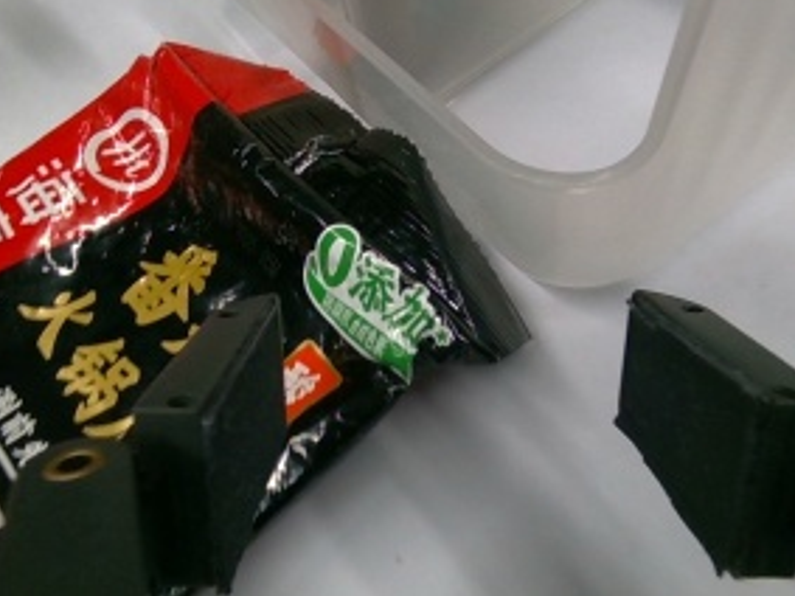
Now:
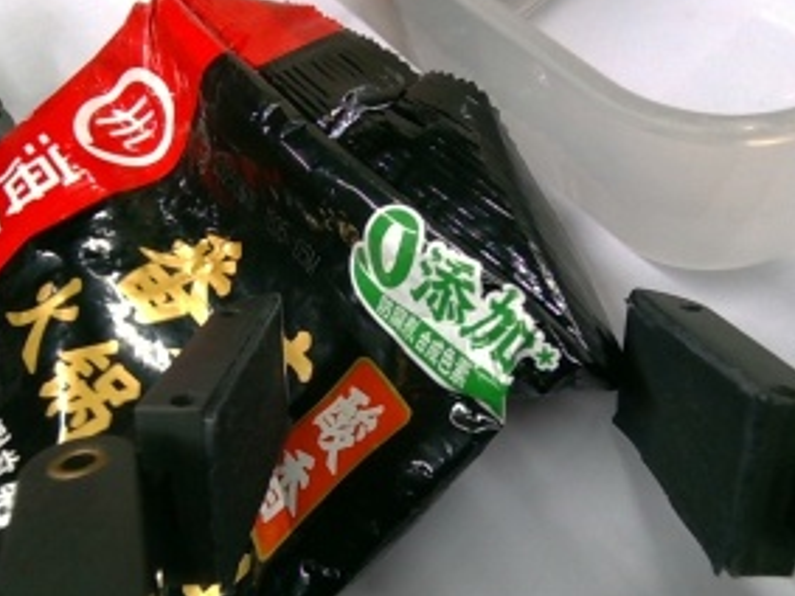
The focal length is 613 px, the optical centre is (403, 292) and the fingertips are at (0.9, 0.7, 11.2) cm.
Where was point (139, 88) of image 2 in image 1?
[138, 124]
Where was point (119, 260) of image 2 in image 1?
[116, 266]
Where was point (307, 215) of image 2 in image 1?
[273, 231]
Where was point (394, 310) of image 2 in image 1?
[334, 304]
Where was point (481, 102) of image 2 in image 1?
[412, 153]
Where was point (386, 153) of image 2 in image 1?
[337, 187]
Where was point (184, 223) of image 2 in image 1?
[171, 236]
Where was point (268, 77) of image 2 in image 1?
[247, 123]
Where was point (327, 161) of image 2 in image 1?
[291, 190]
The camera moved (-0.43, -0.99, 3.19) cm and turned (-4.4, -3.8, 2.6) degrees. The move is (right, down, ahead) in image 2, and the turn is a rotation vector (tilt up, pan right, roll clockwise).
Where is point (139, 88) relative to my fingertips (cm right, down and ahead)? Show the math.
Same point in image 1: (138, 124)
Lens distortion: small
With the camera's turn undone = (138, 124) rotated by (4.4, 3.8, -2.6) degrees = (171, 89)
Parallax in x = 171 - 139 = 32 px
Pixels from centre = 171 - 403 = -232 px
Depth = (focal length · move right - pixels from centre · move ahead) / parallax = (613 · (-0.43) - (-232) · 3.19) / 32 = (-263.59 - (-740.08)) / 32 = 476.49 / 32 = 14.9 cm
Right of the camera = (x - centre x) · depth / focal length = (139 - 403) · 14.9 / 613 = -6.4 cm
Down from the camera = (y - centre y) · depth / focal length = (88 - 292) · 14.9 / 613 = -5.0 cm
From the fingertips = (right, down, depth) - fingertips = (-6.4, -5.0, 14.9) - (0.9, 0.7, 11.2) = (-7.3, -5.7, 3.7) cm
Would the fingertips close on that exact spot? no
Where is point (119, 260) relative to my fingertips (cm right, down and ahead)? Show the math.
Same point in image 1: (116, 266)
Lens distortion: small
With the camera's turn undone = (116, 266) rotated by (4.4, 3.8, -2.6) degrees = (161, 232)
Parallax in x = 161 - 119 = 42 px
Pixels from centre = 161 - 403 = -242 px
Depth = (focal length · move right - pixels from centre · move ahead) / parallax = (613 · (-0.43) - (-242) · 3.19) / 42 = (-263.59 - (-771.98)) / 42 = 508.39 / 42 = 12.1 cm
Right of the camera = (x - centre x) · depth / focal length = (119 - 403) · 12.1 / 613 = -5.6 cm
Down from the camera = (y - centre y) · depth / focal length = (260 - 292) · 12.1 / 613 = -0.6 cm
From the fingertips = (right, down, depth) - fingertips = (-5.6, -0.6, 12.1) - (0.9, 0.7, 11.2) = (-6.5, -1.3, 0.9) cm
Would the fingertips close on that exact spot? no
